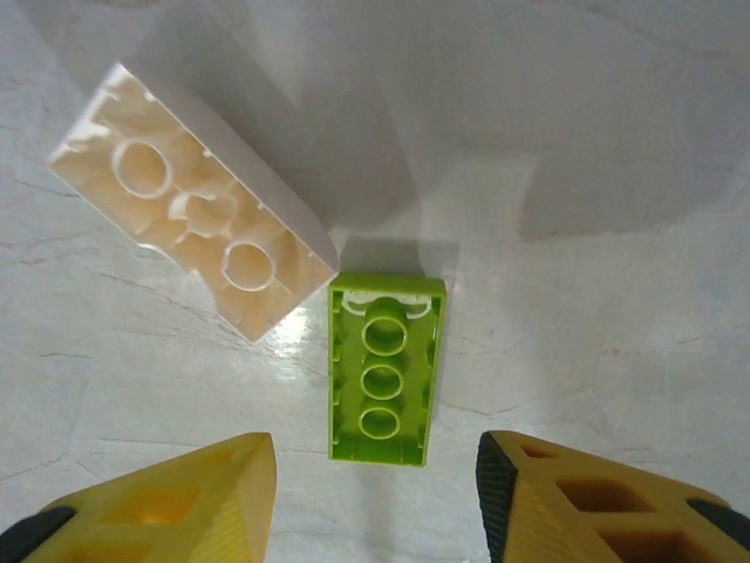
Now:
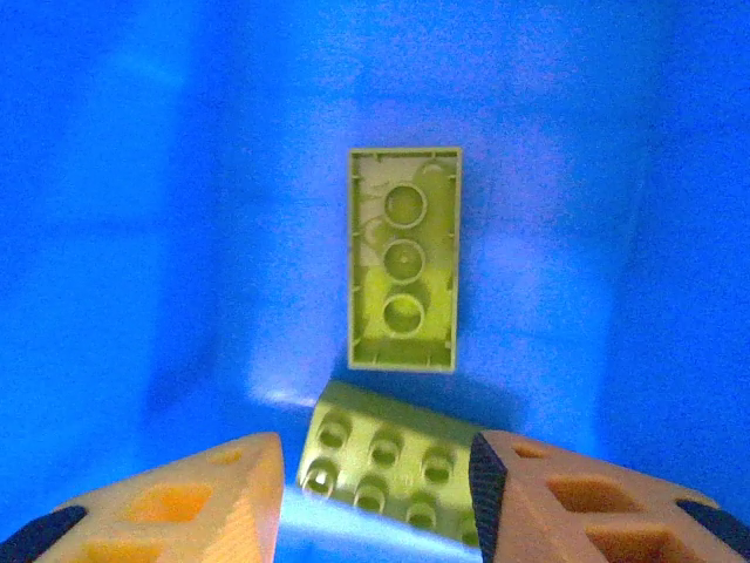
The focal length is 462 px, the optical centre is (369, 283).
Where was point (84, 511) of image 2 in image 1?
on the gripper
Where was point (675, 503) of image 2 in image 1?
on the gripper
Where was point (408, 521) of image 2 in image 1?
out of view
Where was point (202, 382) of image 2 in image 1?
out of view
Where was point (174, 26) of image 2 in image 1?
out of view
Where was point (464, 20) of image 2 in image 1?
out of view
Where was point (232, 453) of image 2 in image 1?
on the gripper
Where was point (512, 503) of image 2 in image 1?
on the gripper
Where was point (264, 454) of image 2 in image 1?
on the gripper
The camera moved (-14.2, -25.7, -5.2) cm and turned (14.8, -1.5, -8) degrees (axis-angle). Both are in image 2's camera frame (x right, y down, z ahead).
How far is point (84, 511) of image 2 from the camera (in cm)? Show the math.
In image 1: it moves with the camera, so can't triangulate
Estimated depth ≈ 6.2 cm
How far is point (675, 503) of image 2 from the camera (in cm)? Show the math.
In image 1: it moves with the camera, so can't triangulate
Estimated depth ≈ 6.2 cm
